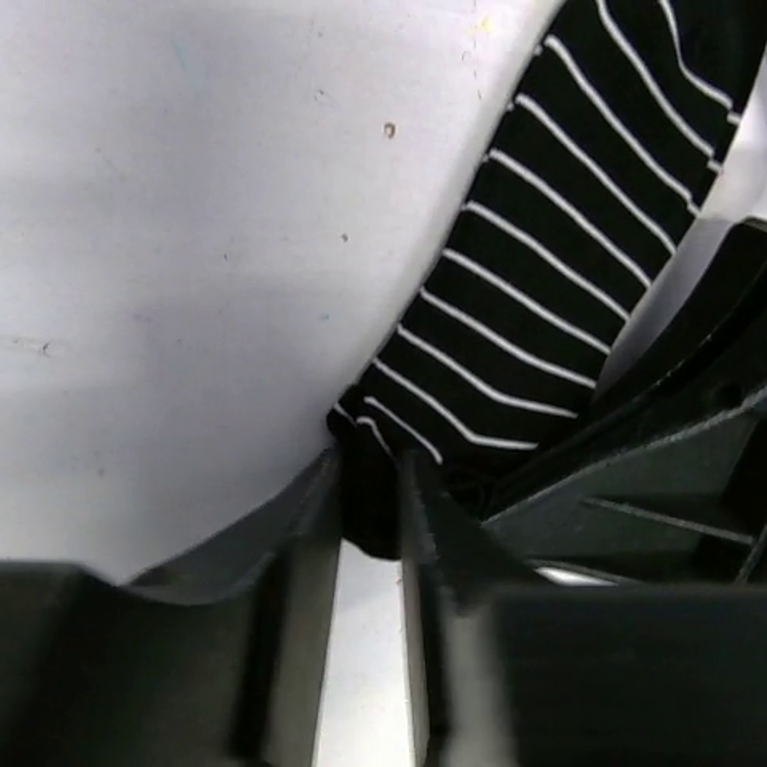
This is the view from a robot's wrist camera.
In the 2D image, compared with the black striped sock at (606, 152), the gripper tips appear lower.
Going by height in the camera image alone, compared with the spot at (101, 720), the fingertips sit higher.
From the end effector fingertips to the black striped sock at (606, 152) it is 9.4 cm.
